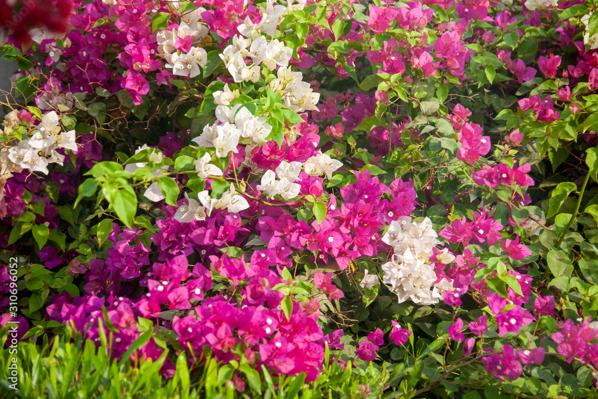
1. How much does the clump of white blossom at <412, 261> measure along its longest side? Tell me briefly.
Estimated 6.3 in.
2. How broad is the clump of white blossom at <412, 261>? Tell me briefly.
Something like 4.5 in.
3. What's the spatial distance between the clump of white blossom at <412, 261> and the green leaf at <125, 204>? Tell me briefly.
Approximately 20.1 in.
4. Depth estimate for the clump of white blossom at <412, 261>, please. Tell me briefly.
Roughly 40.3 in from the viewpoint.
